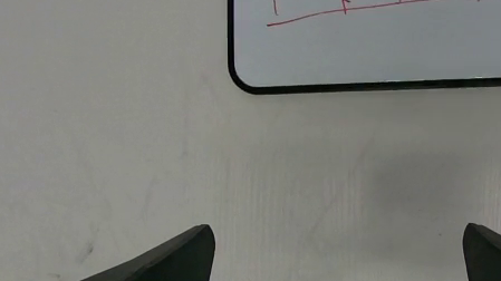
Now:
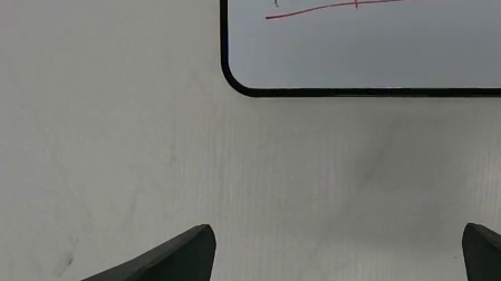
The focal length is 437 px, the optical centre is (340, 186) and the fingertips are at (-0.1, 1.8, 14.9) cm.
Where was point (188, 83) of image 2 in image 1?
[198, 84]
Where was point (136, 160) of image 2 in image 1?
[152, 155]
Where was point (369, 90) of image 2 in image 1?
[358, 85]
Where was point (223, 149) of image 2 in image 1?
[229, 144]
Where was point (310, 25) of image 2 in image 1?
[306, 30]
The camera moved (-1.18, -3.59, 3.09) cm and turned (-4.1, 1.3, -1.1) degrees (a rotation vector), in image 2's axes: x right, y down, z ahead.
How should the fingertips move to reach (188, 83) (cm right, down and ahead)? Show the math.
Same point in image 1: (198, 84)
Lens distortion: small
Corrected for the turn = (198, 84) rotated by (4.1, -1.3, 1.1) degrees = (186, 47)
Disparity in y = 47 - 83 = -36 px
Pixels from centre = 47 - 186 = -139 px
Depth = (focal length × move down - pixels from centre × move ahead) / disparity = (437 × (-3.59) - (-139) × 3.09) / (-36) = (-1568.83 - (-429.51)) / (-36) = -1139.32 / (-36) = 31.6 cm
Right of the camera = (x - centre x) × depth / focal length = (188 - 340) × 31.6 / 437 = -11.0 cm
Down from the camera = (y - centre y) × depth / focal length = (83 - 186) × 31.6 / 437 = -7.4 cm
From the fingertips = (right, down, depth) - fingertips = (-11.0, -7.4, 31.6) - (-0.1, 1.8, 14.9) = (-10.9, -9.2, 16.7) cm
If I closed now, would that point be between the fingertips? no
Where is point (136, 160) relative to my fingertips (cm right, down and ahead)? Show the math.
Same point in image 1: (152, 155)
Lens distortion: small
Corrected for the turn = (152, 155) rotated by (4.1, -1.3, 1.1) degrees = (140, 119)
Disparity in y = 119 - 160 = -41 px
Pixels from centre = 119 - 186 = -67 px
Depth = (focal length × move down - pixels from centre × move ahead) / disparity = (437 × (-3.59) - (-67) × 3.09) / (-41) = (-1568.83 - (-207.03)) / (-41) = -1361.8 / (-41) = 33.2 cm
Right of the camera = (x - centre x) × depth / focal length = (136 - 340) × 33.2 / 437 = -15.5 cm
Down from the camera = (y - centre y) × depth / focal length = (160 - 186) × 33.2 / 437 = -2.0 cm
From the fingertips = (right, down, depth) - fingertips = (-15.5, -2.0, 33.2) - (-0.1, 1.8, 14.9) = (-15.4, -3.8, 18.3) cm
If I closed now, would that point be between the fingertips? no
